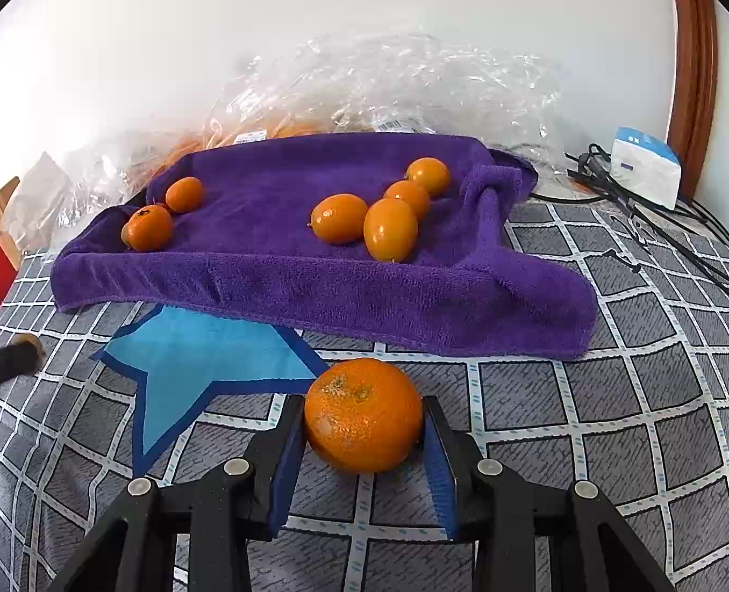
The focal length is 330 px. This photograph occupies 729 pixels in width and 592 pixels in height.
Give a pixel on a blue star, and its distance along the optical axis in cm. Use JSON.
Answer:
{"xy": [201, 352], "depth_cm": 16.1}

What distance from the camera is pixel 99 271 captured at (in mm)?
188

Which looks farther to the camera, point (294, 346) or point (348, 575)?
point (294, 346)

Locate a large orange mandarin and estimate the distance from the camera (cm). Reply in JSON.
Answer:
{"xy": [363, 415], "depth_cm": 9.5}

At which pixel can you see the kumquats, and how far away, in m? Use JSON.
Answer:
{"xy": [389, 229], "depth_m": 0.178}

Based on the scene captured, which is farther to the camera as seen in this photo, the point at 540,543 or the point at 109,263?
the point at 109,263

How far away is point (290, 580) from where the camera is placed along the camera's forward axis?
7.9 centimetres

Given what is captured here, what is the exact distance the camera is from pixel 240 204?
272 millimetres

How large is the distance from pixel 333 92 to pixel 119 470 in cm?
42.7

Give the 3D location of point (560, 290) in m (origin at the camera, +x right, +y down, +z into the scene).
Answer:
(0.086, -0.004, 0.126)

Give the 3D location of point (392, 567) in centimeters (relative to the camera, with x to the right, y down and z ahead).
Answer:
(1.0, 8.9, 8.1)

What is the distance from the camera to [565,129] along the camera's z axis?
370 mm

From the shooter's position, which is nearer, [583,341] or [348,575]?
[348,575]

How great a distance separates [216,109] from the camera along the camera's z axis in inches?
14.47

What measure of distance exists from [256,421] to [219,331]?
64 mm

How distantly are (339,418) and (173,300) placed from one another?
14.6cm

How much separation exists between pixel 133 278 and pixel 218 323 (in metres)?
0.077

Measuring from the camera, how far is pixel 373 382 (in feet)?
0.335

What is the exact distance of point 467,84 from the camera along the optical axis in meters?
0.310

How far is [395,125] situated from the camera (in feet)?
1.014
